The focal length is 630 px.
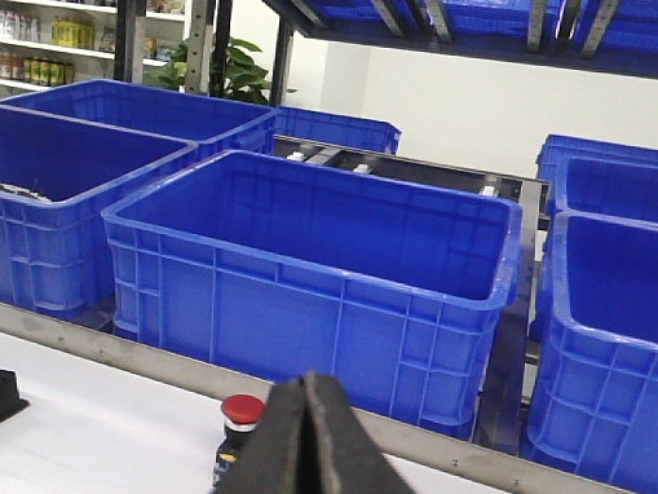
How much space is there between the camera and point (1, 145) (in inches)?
42.33

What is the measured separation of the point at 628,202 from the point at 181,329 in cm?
65.9

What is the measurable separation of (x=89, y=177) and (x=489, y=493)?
2.573 ft

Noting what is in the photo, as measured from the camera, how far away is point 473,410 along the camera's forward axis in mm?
614

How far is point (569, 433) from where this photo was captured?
1.802 ft

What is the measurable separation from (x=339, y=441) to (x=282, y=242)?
2.605 ft

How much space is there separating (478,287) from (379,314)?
278mm

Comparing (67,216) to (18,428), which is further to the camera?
(67,216)

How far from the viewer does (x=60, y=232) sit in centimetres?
68.9

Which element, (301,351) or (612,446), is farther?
(301,351)

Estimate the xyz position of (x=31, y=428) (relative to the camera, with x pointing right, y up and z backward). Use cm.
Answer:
(-27.2, -16.6, -57.2)

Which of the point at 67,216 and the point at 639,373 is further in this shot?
the point at 67,216

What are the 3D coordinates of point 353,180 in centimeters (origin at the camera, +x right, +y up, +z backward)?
(3.1, 8.6, -81.6)

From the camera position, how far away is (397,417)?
609 millimetres

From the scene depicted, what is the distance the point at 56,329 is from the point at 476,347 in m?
0.474

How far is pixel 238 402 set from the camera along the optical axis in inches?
20.81

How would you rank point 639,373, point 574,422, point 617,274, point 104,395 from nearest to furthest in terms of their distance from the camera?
point 639,373 < point 574,422 < point 104,395 < point 617,274

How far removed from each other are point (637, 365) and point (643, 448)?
7.8cm

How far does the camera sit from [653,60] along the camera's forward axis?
1720 millimetres

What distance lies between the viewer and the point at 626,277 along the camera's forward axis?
74.2 centimetres

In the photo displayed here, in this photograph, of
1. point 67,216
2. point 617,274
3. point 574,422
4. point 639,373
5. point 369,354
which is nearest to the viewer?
point 639,373

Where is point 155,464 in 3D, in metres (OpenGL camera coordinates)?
(-0.151, -0.190, -0.548)

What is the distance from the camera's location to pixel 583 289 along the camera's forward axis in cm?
76.0
